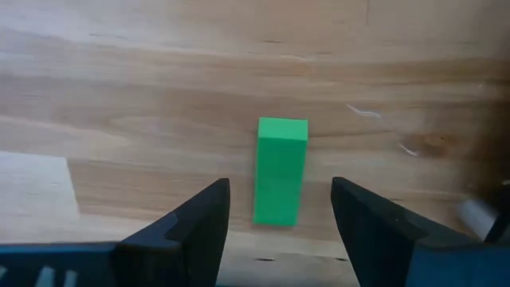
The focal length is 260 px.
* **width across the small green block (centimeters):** 1.9
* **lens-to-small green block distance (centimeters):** 10.3
